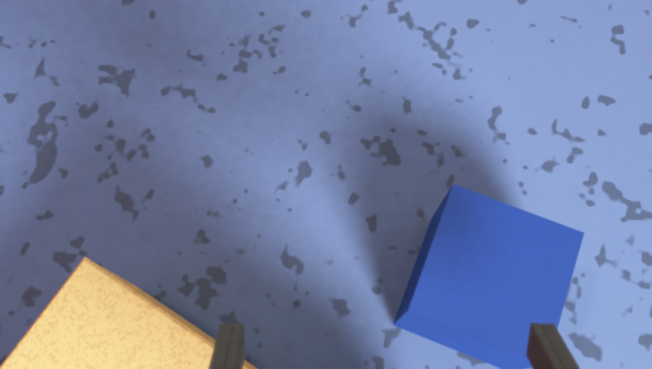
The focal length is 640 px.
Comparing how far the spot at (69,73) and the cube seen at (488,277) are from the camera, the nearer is the cube seen at (488,277).
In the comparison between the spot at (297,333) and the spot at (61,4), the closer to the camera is the spot at (297,333).
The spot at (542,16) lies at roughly 251 mm from the camera.
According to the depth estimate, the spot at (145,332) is 161 mm from the camera.
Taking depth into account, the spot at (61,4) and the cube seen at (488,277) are 193 mm apart.
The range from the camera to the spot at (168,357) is 159 mm.
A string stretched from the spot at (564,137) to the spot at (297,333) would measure 120 mm.
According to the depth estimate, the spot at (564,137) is 235 mm from the camera.
